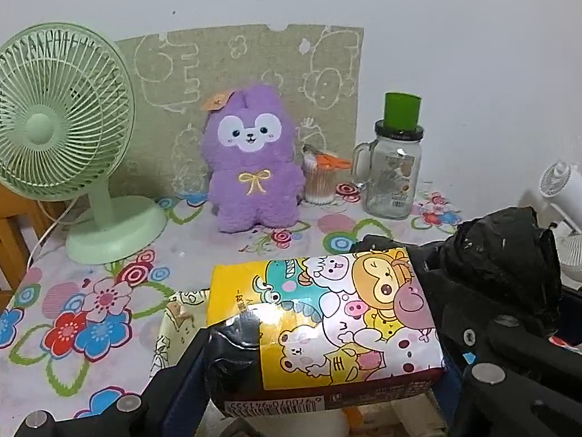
Considering only the yellow cartoon-printed tissue pack and the green fan, is the green fan in the foreground or the background?
Answer:
the background
From the camera's view, a person staring at the yellow cartoon-printed tissue pack hears 'look at the green fan'. Which way do they turn, right or left?
Answer:
left
To help someone find the yellow cartoon-printed tissue pack, should I tell them to look right of the green fan in the image?
Answer:
yes
To describe the purple plush toy compared to the yellow cartoon-printed tissue pack in real life, which word is accurate, bigger or smaller?
Answer:
bigger
If both were equally far from the lens, would the yellow cartoon-printed tissue pack block less of the view behind it than the purple plush toy?
Answer:
yes
Turn the image upside down: which of the purple plush toy or the yellow cartoon-printed tissue pack would now appear lower?
Answer:
the purple plush toy
